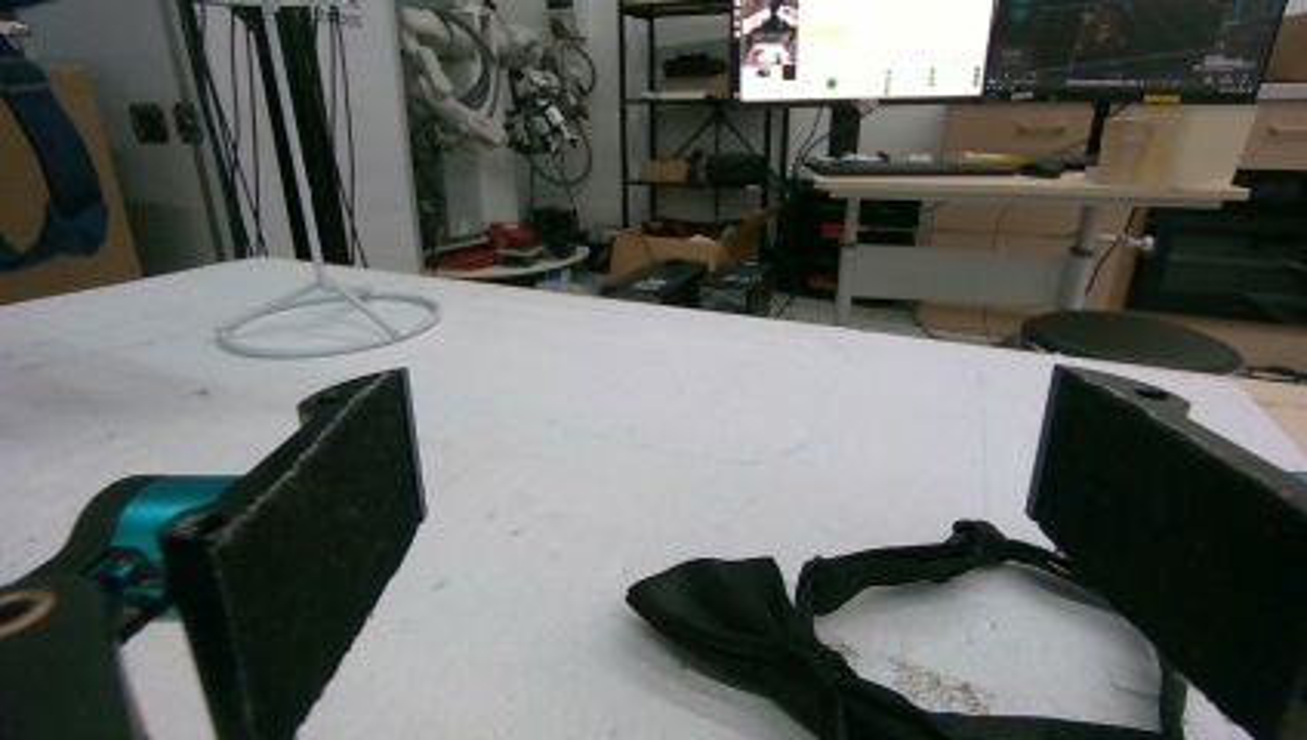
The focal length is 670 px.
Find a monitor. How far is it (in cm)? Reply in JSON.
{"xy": [818, 50], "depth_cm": 160.8}
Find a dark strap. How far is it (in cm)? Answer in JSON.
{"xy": [713, 602], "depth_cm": 17.9}
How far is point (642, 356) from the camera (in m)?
0.393
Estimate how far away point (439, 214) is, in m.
3.050
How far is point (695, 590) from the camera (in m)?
0.183
